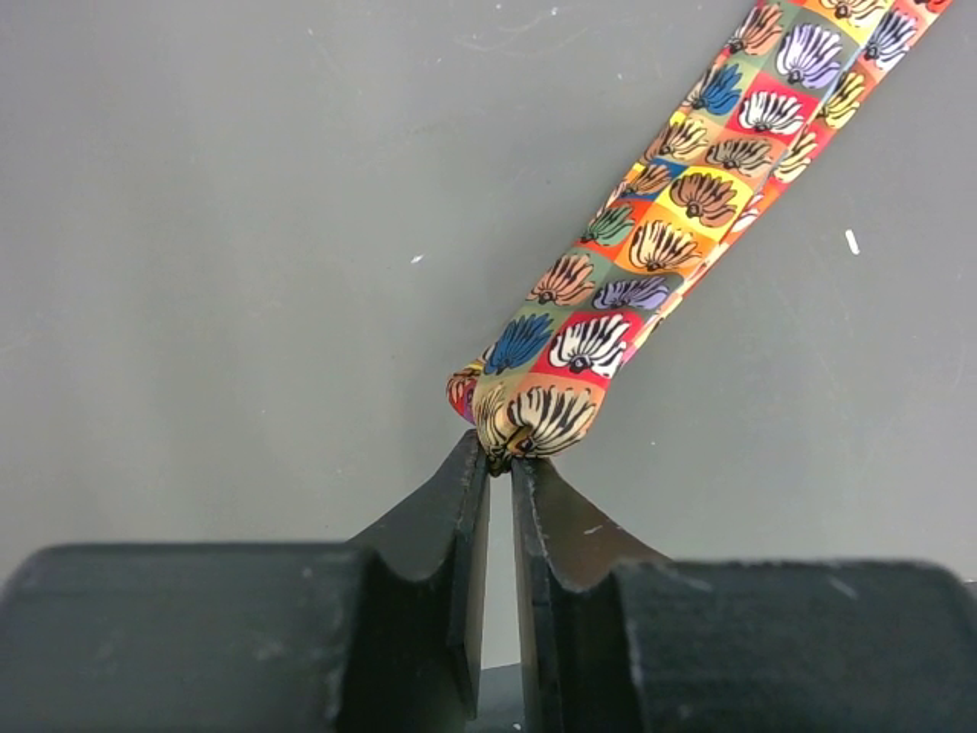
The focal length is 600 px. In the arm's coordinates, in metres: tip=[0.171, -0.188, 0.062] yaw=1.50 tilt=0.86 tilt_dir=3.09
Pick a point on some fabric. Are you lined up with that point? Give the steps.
Fabric: pixel (802, 61)
Where the gripper would land if lowered vertically: (495, 424)
Error right in the image: about 0.089 m
Error up in the image: about 0.105 m
Image right, in the arm's axes = (cos(yaw), sin(yaw)) = (cos(1.50), sin(1.50)) = (0.071, 0.997)
Image up, in the arm's axes = (-sin(yaw), cos(yaw)) = (-0.997, 0.071)
Move = error right * image right + error up * image up = 0.089 * (0.071, 0.997) + 0.105 * (-0.997, 0.071) = (-0.098, 0.096) m
Goal = tip + move = (0.171, -0.188) + (-0.098, 0.096) = (0.073, -0.092) m
Length of the move = sqrt((-0.098)^2 + 0.096^2) = 0.137 m
Lined up (within 0.02 m)? 0.137 >= 0.02, so no
